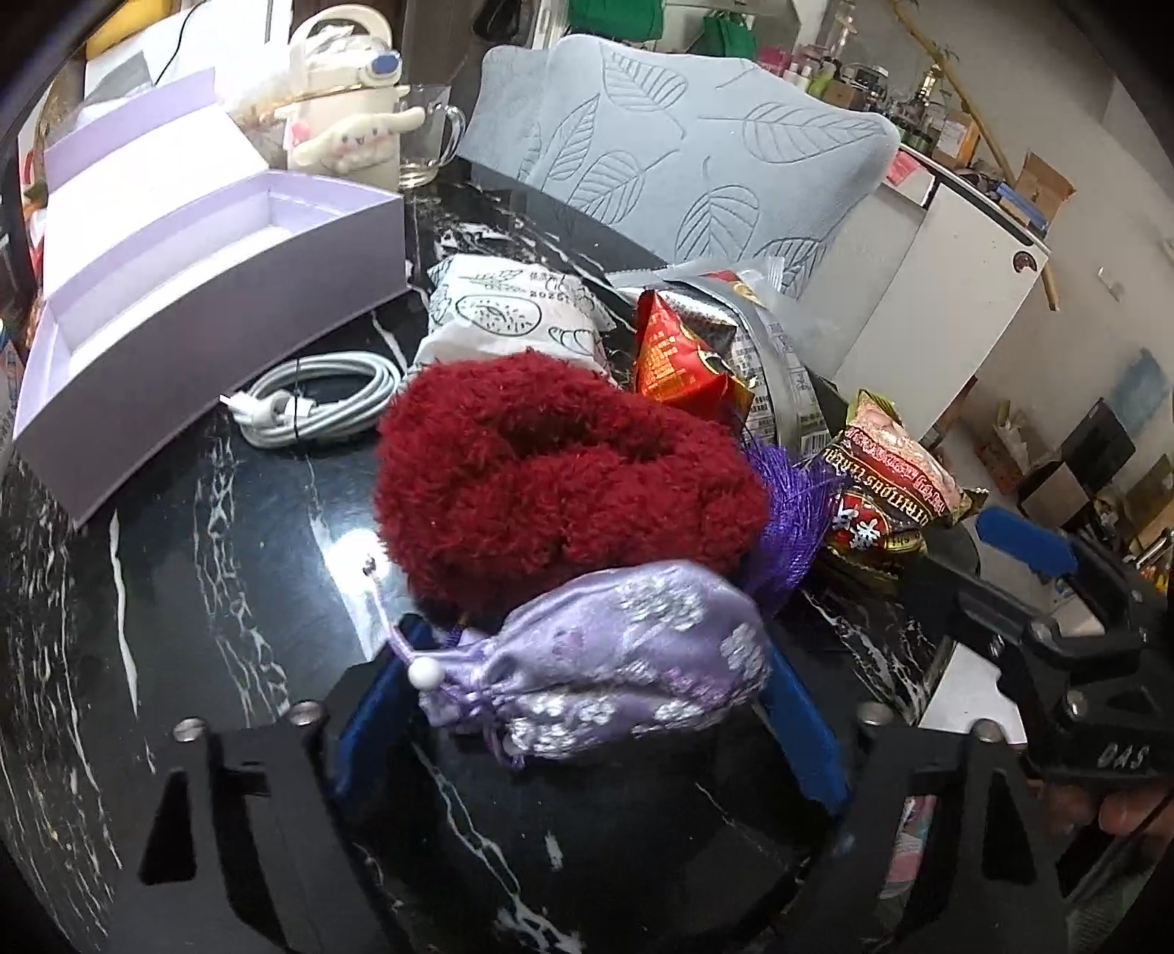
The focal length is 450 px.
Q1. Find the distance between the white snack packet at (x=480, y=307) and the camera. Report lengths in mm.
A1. about 135 mm

